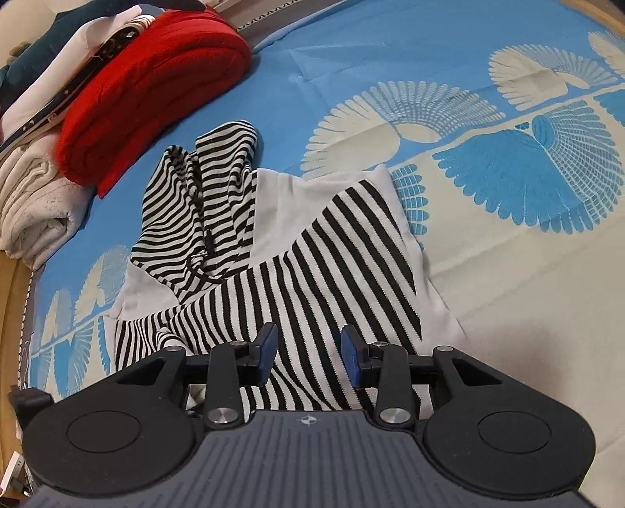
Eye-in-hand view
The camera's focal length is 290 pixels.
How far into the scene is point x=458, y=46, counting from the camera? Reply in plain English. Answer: The estimated depth of point x=458, y=46 from the camera is 34.1 cm.
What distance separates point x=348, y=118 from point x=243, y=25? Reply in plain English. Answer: The distance of point x=348, y=118 from point x=243, y=25 is about 85.8 cm.
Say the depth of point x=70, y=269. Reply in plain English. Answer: Point x=70, y=269 is at a depth of 62.7 cm.
